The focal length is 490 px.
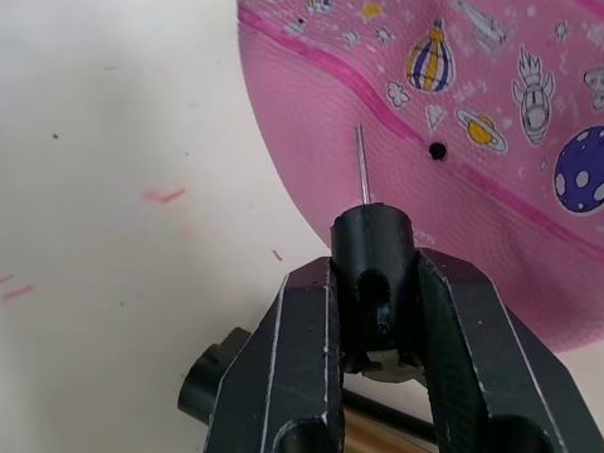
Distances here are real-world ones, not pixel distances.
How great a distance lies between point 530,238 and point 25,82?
0.29 m

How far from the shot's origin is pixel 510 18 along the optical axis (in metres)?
0.12

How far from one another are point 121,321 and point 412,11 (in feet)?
0.58

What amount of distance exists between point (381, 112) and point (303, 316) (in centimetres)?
8.2

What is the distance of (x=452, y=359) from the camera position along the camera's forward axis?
6.9 cm

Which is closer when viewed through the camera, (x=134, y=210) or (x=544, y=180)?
(x=544, y=180)

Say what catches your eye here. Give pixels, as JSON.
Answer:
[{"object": "needle", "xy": [363, 166]}]

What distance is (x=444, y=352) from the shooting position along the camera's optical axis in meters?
0.07

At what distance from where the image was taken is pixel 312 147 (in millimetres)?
139

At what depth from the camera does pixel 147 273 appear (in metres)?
0.24

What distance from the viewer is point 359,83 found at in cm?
13.8

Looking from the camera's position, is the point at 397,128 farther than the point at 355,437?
No

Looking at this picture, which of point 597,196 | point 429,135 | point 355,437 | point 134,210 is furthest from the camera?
point 134,210

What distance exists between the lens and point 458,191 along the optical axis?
13.1 cm

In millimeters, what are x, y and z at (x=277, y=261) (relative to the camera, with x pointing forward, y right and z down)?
(230, -11, 16)

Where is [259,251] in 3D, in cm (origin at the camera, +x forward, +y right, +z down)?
(23.3, -1.9, 1.2)

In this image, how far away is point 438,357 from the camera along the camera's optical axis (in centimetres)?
7.6

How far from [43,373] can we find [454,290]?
0.685ft
